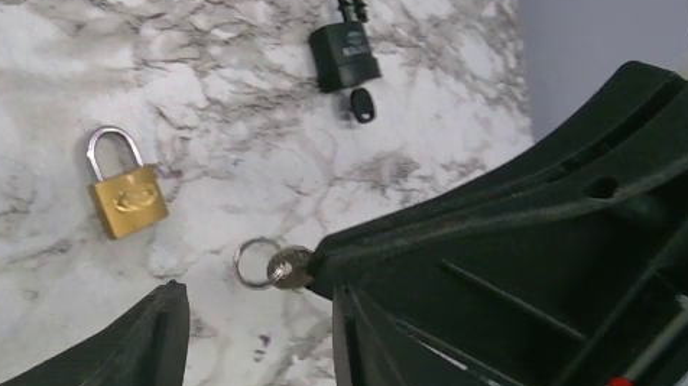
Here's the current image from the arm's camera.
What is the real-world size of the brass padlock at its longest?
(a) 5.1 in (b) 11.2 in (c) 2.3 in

(c)

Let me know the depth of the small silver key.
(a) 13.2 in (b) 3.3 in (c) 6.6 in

(c)

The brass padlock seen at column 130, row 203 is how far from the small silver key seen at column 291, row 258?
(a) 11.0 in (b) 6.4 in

(b)

